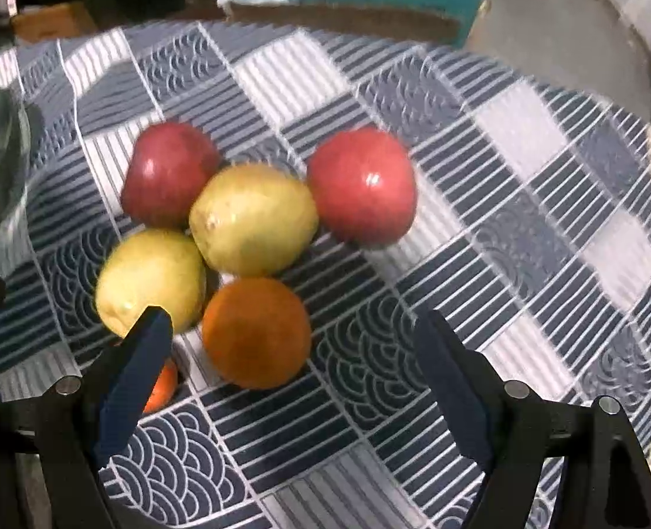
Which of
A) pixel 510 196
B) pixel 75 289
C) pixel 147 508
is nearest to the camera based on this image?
pixel 147 508

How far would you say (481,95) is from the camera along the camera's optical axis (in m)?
0.27

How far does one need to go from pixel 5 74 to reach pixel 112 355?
0.49 m

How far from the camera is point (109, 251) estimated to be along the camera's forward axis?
231 millimetres

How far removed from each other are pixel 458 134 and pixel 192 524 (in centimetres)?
33.5

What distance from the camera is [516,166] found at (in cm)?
26.4

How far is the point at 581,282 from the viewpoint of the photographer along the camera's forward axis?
0.23m

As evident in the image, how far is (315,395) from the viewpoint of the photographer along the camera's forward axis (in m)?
0.21

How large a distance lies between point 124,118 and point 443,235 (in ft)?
0.90

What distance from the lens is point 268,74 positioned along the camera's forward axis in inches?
10.74

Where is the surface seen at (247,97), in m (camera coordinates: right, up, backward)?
(-0.064, 0.138, -0.272)

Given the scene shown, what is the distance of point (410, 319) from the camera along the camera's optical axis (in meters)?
0.23

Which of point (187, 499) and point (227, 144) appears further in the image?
point (227, 144)

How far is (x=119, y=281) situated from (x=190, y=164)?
8.1cm

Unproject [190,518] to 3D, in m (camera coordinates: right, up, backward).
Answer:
(-0.073, -0.154, -0.165)

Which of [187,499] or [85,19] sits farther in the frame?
[85,19]

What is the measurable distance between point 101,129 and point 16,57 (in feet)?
0.88

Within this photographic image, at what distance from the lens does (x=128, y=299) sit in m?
0.16

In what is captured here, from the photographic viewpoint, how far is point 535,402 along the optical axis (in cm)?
7.0

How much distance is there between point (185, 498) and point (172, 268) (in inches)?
5.48

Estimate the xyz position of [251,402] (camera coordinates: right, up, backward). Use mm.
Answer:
(-44, -86, -209)

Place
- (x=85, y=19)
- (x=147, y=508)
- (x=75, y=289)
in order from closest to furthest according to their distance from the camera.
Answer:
(x=147, y=508)
(x=75, y=289)
(x=85, y=19)

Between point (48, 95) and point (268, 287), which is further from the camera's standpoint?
point (48, 95)
